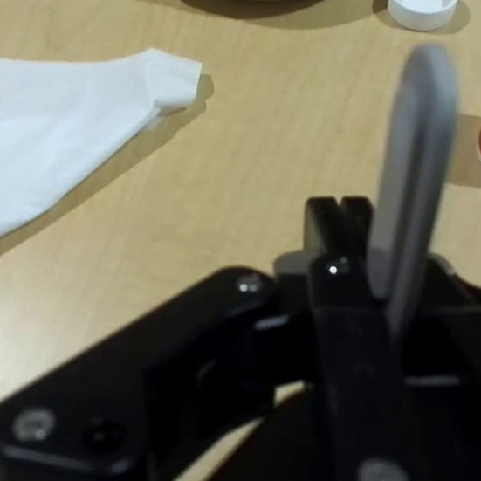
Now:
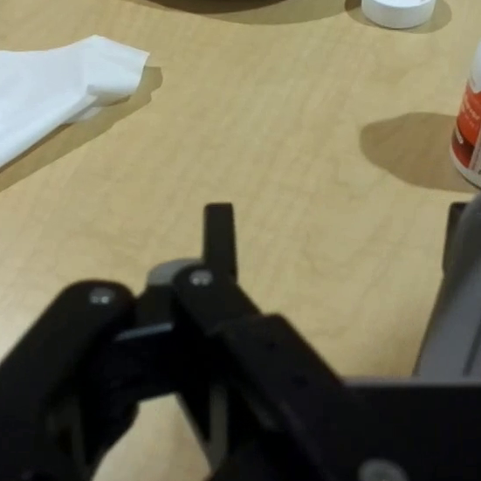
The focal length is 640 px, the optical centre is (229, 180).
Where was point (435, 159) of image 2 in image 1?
[462, 156]
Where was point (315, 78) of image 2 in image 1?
[352, 82]
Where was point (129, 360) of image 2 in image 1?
on the gripper
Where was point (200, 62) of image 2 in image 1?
[246, 69]
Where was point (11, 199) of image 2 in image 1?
[95, 207]
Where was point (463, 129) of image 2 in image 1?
out of view
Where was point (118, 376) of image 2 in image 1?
on the gripper
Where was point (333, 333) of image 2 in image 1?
hidden
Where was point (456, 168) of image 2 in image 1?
out of view
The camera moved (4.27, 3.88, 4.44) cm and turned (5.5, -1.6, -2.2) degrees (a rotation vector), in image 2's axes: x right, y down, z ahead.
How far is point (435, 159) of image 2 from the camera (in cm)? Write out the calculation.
In image 1: (462, 156)
Lens distortion: small
With the camera's turn undone = (462, 156) rotated by (-5.5, 1.6, 2.2) degrees = (482, 227)
Shift in y = 227 − 159 = 68 px
Pixels from centre = 227 − 180 = 47 px
Depth = (focal length × move down − pixels from centre × move ahead) ÷ shift = (640 × 3.88 − 47 × 4.44) ÷ 68 = (2483.2 − 208.68) ÷ 68 = 2274.52 ÷ 68 = 33.4 cm
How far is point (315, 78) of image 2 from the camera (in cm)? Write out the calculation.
In image 1: (352, 82)
Lens distortion: small
With the camera's turn undone = (352, 82) rotated by (-5.5, 1.6, 2.2) degrees = (372, 149)
Shift in y = 149 − 78 = 71 px
Pixels from centre = 149 − 180 = -31 px
Depth = (focal length × move down − pixels from centre × move ahead) ÷ shift = (640 × 3.88 − (-31) × 4.44) ÷ 71 = (2483.2 − (-137.64)) ÷ 71 = 2620.84 ÷ 71 = 36.9 cm
